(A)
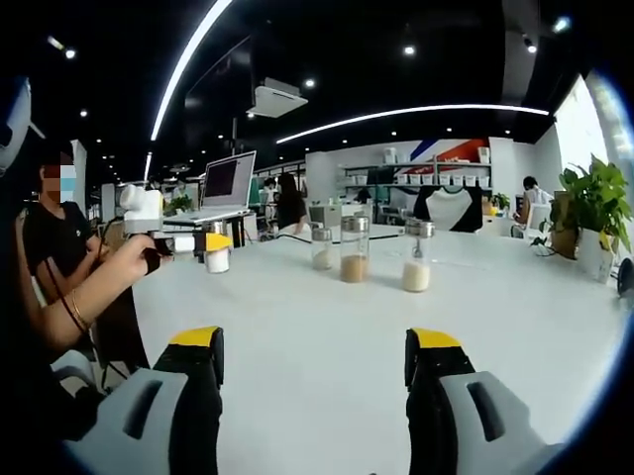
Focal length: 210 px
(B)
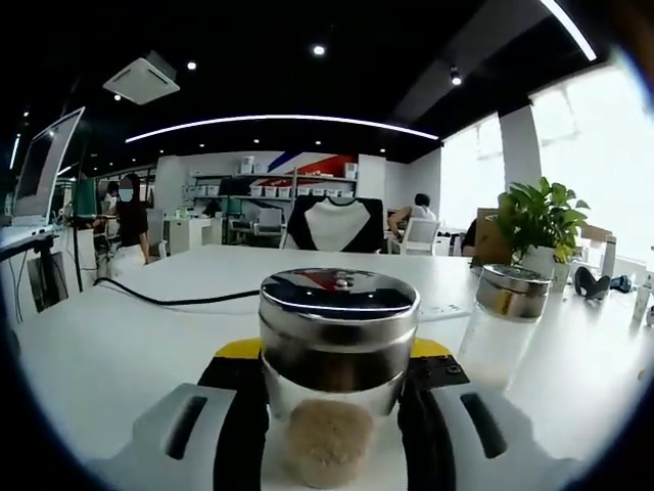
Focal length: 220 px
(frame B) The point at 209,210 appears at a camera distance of 180.7 inches.
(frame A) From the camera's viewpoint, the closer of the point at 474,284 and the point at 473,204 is the point at 474,284.
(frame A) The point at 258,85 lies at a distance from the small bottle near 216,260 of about 116.4 inches.
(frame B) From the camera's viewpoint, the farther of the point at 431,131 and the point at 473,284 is the point at 431,131.
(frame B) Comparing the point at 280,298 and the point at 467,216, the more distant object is the point at 467,216.
